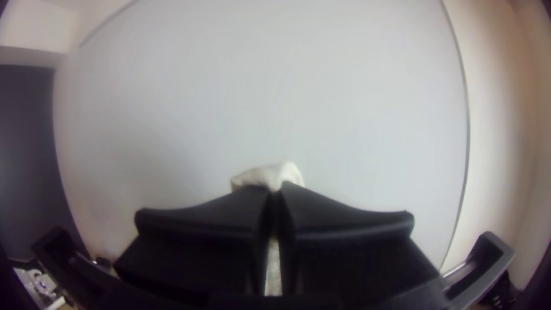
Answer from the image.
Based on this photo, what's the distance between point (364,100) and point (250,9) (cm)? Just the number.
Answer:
40.9
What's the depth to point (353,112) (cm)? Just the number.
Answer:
48.6
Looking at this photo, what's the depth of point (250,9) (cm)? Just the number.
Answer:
48.8
